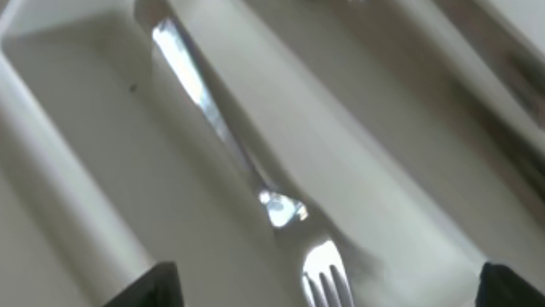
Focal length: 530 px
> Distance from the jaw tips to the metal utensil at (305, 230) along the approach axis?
~4.7 in.
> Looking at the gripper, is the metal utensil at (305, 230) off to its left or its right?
Left.
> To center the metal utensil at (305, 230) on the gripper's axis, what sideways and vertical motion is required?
Left 0.4 in, down 3.3 in.
